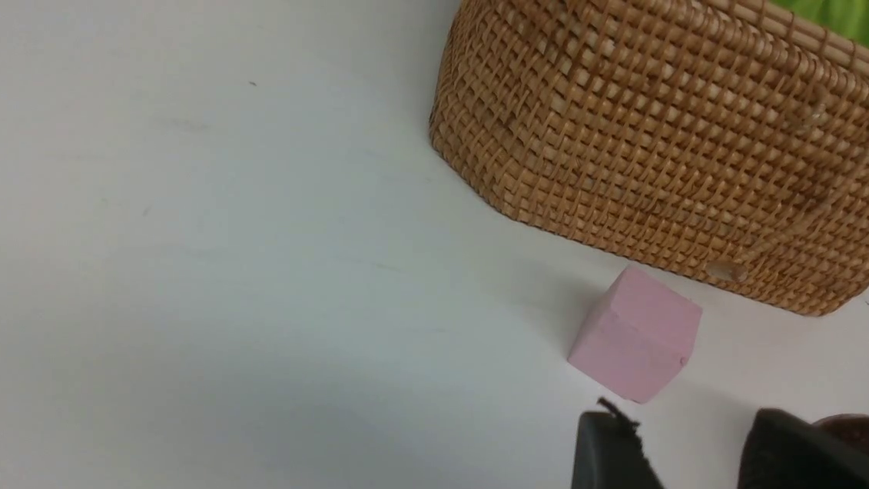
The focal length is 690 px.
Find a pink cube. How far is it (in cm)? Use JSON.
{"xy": [636, 339], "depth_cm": 25.7}
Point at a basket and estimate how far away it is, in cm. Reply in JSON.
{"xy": [670, 128], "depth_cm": 28.7}
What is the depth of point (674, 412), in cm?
28.3
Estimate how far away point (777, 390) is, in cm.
31.7
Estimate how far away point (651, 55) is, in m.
0.268
